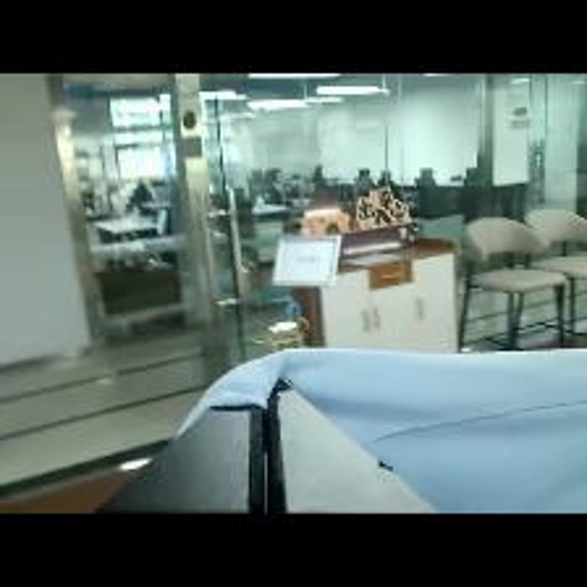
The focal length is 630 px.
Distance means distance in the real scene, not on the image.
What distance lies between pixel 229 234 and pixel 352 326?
101.5 centimetres

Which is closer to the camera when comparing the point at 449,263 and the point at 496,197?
the point at 449,263

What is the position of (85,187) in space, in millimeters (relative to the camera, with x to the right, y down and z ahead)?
(-1012, -626, 3382)

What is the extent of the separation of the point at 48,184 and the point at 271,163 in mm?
1203

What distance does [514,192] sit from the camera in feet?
12.933

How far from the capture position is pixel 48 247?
335.2 cm

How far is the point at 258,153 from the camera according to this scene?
3.505m

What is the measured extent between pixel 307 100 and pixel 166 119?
802 mm

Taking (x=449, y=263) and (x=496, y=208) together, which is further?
(x=496, y=208)

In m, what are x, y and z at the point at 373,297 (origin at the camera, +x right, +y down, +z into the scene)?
(0.451, -0.028, 2.847)

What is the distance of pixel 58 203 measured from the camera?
3343 millimetres

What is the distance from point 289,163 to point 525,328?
1.564 metres

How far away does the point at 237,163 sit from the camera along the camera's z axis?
11.385 ft

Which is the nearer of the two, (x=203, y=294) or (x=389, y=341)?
(x=389, y=341)

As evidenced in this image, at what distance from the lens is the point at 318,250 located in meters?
2.270

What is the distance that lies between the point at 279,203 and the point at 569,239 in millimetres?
1688

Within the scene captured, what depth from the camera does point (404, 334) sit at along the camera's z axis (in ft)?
9.705

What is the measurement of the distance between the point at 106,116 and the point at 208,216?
29.70 inches

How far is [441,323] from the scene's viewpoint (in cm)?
306.0

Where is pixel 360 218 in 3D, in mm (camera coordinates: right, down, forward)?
(451, -443, 3283)

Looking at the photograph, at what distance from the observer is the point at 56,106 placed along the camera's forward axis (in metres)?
3.262
